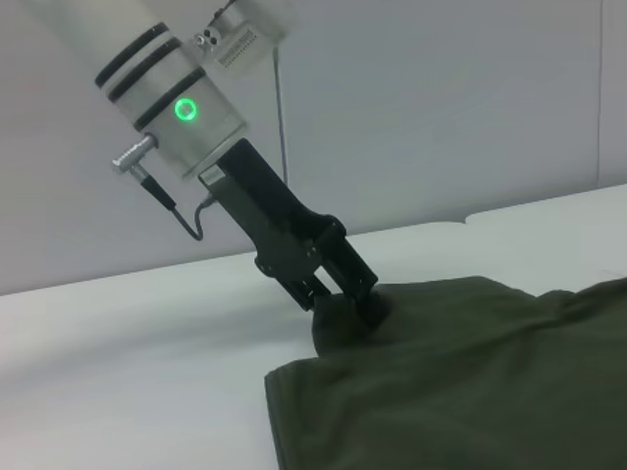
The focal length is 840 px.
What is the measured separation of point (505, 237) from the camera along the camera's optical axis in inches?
32.08

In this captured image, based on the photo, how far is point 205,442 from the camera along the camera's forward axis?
18.33 inches

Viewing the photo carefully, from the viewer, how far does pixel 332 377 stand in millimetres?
504

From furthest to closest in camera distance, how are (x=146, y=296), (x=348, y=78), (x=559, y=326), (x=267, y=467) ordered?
(x=348, y=78), (x=146, y=296), (x=559, y=326), (x=267, y=467)

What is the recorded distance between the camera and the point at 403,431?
0.441 m

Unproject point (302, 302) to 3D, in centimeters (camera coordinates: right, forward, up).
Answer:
(-0.8, 62.4, -5.0)

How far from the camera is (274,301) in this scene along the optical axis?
2.257 ft

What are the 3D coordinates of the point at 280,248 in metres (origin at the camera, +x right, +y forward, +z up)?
(-0.023, 0.583, -0.009)

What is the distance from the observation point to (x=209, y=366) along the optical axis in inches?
22.31

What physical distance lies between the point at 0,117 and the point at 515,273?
0.454 metres

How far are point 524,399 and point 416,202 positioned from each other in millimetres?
454

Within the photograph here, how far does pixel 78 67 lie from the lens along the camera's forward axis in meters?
0.737

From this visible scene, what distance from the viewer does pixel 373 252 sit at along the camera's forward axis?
2.645ft

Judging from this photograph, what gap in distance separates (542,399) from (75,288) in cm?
45.5

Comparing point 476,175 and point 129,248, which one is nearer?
point 129,248

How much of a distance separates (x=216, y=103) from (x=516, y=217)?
17.25 inches

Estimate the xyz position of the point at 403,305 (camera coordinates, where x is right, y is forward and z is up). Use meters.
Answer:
(0.069, 0.636, -0.053)

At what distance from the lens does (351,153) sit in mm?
861

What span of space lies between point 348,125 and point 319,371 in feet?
1.297

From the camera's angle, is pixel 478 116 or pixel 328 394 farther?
pixel 478 116

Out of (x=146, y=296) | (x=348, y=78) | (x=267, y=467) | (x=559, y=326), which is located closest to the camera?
(x=267, y=467)

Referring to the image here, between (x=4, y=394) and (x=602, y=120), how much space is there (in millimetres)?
715

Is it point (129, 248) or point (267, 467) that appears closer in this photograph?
point (267, 467)
